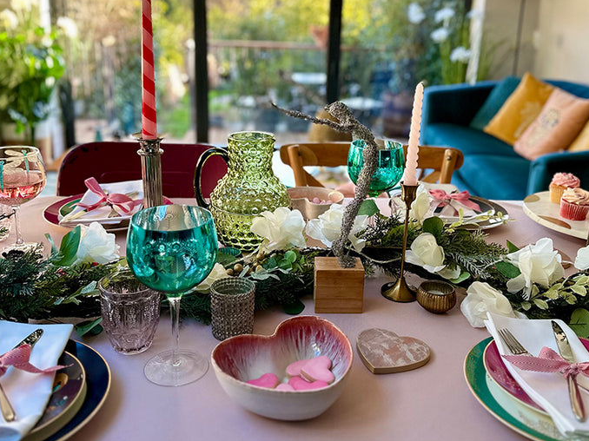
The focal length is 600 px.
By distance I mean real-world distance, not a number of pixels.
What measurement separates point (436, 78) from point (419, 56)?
0.23m

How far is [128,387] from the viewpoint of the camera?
0.77m

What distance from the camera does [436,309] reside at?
960 mm

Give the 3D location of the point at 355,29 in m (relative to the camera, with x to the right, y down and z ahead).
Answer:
(0.48, -1.51, 4.64)

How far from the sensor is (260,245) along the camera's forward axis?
1.02m

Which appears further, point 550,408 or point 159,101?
point 159,101

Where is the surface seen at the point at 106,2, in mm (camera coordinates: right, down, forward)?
(-1429, -1660, 4464)

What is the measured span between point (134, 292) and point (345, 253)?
35 cm

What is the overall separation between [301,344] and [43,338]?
0.34 m

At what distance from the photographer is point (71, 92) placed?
4.70 m

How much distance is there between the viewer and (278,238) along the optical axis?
0.99 m

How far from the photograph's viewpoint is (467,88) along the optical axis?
405cm

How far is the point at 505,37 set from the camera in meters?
4.53

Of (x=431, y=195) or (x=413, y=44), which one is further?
(x=413, y=44)

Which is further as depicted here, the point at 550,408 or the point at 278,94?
the point at 278,94

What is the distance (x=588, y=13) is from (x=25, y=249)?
3858mm

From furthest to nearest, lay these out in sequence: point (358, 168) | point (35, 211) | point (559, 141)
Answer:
point (559, 141) → point (35, 211) → point (358, 168)

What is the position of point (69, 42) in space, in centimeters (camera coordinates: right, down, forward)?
(-170, -135, 446)

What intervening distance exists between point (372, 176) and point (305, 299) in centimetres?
24

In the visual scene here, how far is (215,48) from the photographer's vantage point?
4632 mm

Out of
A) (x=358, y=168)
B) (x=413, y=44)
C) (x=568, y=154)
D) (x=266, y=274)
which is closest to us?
(x=266, y=274)

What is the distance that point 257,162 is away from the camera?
1064mm

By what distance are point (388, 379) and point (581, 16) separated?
12.7 feet
